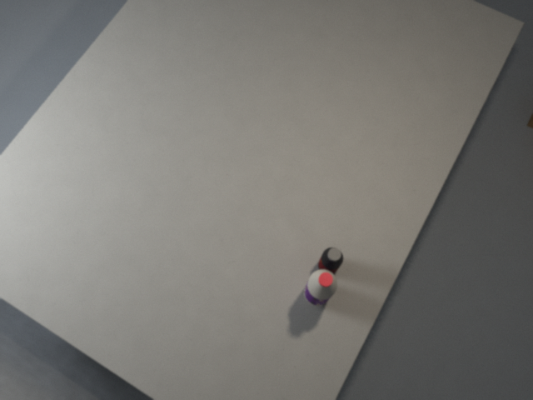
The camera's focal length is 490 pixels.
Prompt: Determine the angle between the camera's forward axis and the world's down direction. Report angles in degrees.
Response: 19°

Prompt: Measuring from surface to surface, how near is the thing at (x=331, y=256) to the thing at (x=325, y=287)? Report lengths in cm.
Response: 1.7 cm

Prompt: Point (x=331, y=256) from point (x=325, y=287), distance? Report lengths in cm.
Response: 9.4 cm

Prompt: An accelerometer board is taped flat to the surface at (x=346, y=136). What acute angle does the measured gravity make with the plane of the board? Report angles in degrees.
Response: 90°

